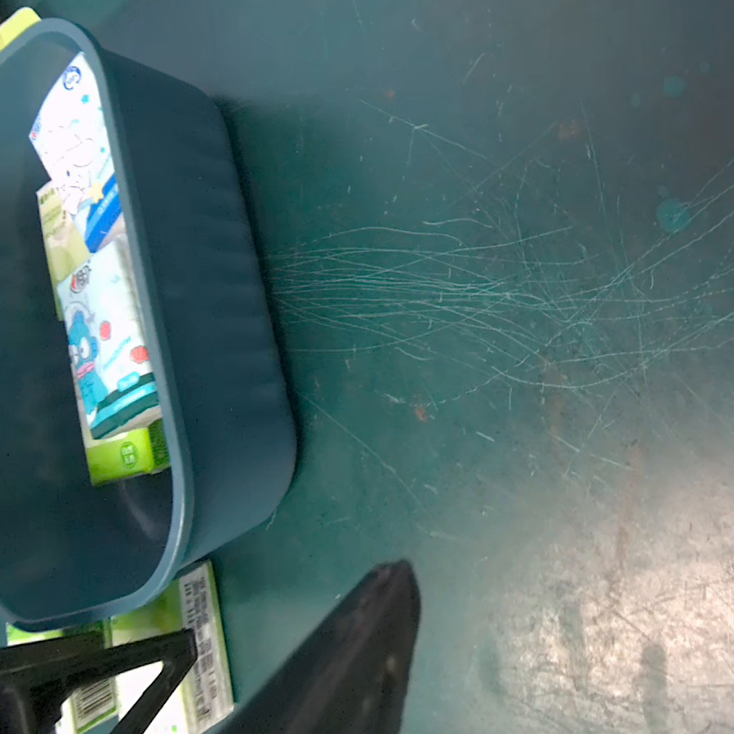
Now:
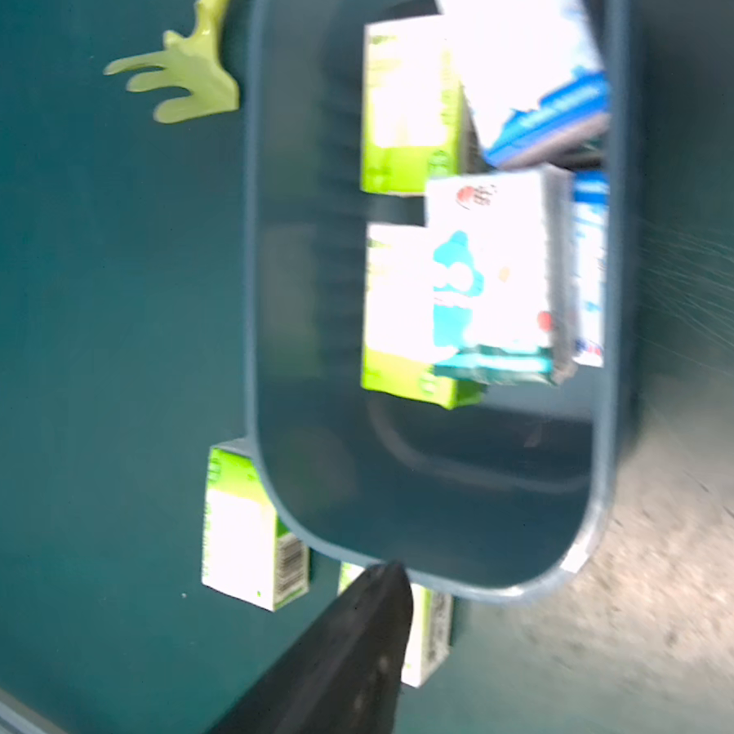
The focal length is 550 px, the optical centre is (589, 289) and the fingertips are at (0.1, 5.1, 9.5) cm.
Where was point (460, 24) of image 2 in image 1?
[51, 162]
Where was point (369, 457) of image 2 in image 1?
[88, 533]
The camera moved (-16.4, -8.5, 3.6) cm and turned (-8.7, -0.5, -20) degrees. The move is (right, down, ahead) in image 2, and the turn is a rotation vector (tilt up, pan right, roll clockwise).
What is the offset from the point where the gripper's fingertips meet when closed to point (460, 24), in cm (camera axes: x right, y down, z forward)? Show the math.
In image 1: (51, 162)
Lens distortion: small
Corrected for the turn = (51, 162) rotated by (8.7, 0.5, 20) degrees = (116, -119)
Disparity in x = 116 - 460 = -344 px
Pixels from centre = 116 - 589 = -473 px
Depth = (focal length × move right - pixels from centre × move ahead) / disparity = (550 × (-16.4) - (-473) × 3.6) / (-344) = (-9020 - (-1702.8)) / (-344) = -7317.2 / (-344) = 21.3 cm
Right of the camera ≈ -5.0 cm
Down from the camera ≈ -9.5 cm
From the fingertips = (right, down, depth) - fingertips = (-5.0, -9.5, 21.3) - (0.1, 5.1, 9.5) = (-5.1, -14.6, 11.8) cm
Between the fingers? no
